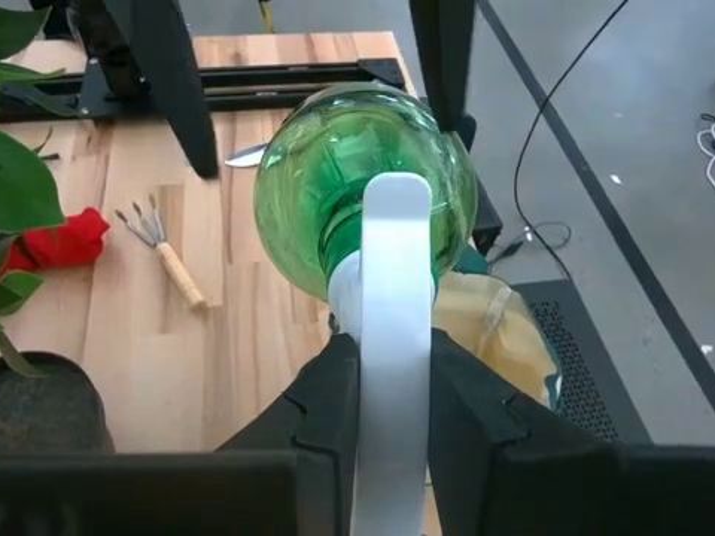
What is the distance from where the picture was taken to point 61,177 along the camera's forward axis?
570mm

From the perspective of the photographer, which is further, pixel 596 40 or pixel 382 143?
pixel 596 40

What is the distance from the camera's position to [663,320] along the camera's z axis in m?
1.57

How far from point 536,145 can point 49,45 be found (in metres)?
1.77

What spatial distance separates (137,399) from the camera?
43.7 cm

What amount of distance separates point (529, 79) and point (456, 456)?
247.6cm

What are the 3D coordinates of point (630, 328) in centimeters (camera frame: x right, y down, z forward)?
(85.9, 19.0, 154.2)

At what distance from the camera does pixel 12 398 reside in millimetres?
344

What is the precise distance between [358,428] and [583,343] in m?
0.70

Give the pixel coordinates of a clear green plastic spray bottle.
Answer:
(367, 188)

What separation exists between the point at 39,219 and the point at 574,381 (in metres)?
0.68

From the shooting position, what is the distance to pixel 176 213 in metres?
0.56

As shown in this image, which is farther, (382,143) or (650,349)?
(650,349)

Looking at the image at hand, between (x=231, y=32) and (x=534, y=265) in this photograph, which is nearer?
(x=534, y=265)

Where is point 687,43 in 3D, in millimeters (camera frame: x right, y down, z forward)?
(1703, -1159, 2542)

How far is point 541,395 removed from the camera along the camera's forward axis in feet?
1.11

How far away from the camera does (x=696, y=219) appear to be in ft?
6.04

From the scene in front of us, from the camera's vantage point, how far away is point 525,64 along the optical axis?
7.571ft
